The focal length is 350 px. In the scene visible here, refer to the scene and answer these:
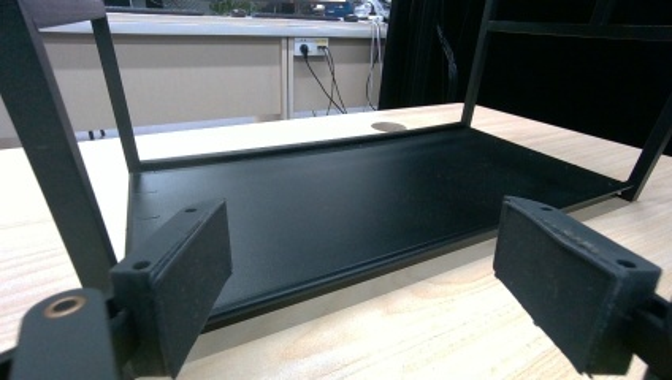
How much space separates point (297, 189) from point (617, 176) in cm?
30.5

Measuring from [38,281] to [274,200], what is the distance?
131 mm

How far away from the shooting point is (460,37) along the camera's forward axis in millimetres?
1207

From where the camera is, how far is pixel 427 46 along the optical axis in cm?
125.1

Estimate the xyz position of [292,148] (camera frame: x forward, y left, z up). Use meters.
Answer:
(0.295, 0.037, 0.036)

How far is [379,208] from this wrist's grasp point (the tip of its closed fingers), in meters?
0.114

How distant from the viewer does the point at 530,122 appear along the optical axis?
465 mm

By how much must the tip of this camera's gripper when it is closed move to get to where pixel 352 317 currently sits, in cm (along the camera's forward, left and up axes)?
(3.9, 0.2, -4.9)

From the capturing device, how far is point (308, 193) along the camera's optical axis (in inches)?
9.29

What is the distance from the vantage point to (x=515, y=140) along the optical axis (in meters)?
0.395

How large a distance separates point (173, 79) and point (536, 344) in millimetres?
1312

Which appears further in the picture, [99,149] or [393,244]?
[99,149]

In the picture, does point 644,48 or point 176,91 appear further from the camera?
point 176,91

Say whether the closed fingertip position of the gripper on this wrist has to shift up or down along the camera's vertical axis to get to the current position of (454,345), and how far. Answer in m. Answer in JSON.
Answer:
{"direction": "down", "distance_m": 0.057}

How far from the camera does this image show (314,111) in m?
1.530

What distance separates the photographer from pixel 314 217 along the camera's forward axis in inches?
8.36

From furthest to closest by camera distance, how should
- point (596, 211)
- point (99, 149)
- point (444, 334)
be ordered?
1. point (99, 149)
2. point (596, 211)
3. point (444, 334)

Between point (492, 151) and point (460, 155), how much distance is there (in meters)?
0.040

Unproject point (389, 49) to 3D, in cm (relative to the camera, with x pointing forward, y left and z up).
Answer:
(130.7, -20.2, 53.4)

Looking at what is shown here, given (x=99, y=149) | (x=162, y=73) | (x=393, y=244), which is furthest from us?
(x=162, y=73)

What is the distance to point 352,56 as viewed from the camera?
1.490 metres

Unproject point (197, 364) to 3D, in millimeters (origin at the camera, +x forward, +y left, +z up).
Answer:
(128, 52, -66)

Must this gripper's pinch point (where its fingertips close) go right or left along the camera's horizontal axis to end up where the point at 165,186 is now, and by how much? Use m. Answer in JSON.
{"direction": "left", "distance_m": 0.127}

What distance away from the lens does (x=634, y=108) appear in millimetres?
705

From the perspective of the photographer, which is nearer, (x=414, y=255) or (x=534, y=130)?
(x=414, y=255)

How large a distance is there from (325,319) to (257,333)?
0.029 m

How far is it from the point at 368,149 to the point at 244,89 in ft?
3.742
